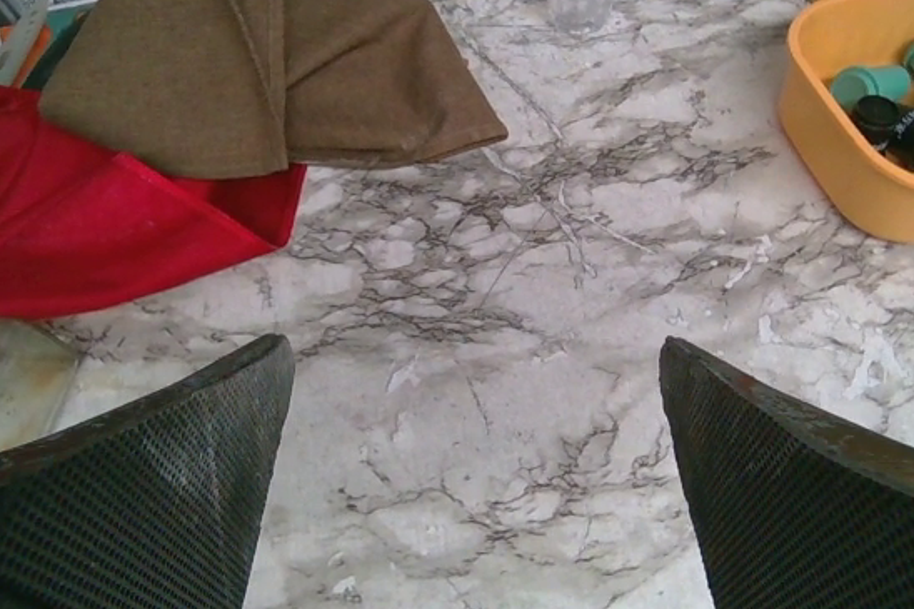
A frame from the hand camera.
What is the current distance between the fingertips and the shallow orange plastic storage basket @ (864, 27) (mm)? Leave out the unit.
413
